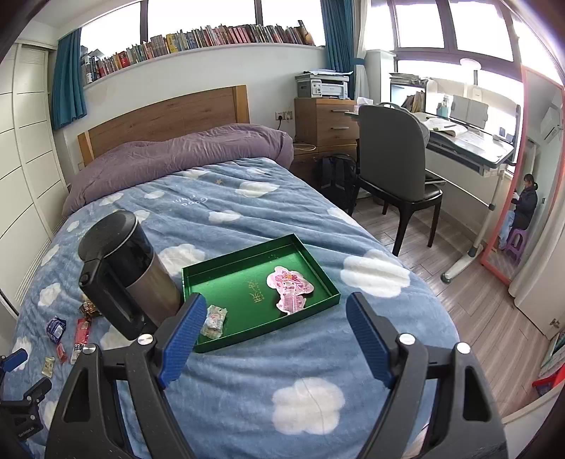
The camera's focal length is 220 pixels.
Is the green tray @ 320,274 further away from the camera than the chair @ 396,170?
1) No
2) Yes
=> 1)
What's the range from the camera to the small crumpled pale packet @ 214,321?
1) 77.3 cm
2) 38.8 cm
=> 2)
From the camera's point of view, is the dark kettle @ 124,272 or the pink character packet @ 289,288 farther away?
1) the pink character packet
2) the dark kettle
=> 1)
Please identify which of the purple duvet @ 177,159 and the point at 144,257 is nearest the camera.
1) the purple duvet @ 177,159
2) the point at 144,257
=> 2)
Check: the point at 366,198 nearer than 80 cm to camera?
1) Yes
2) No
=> 2)
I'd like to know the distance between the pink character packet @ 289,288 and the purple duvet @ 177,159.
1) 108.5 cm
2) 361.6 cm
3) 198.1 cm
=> 1)
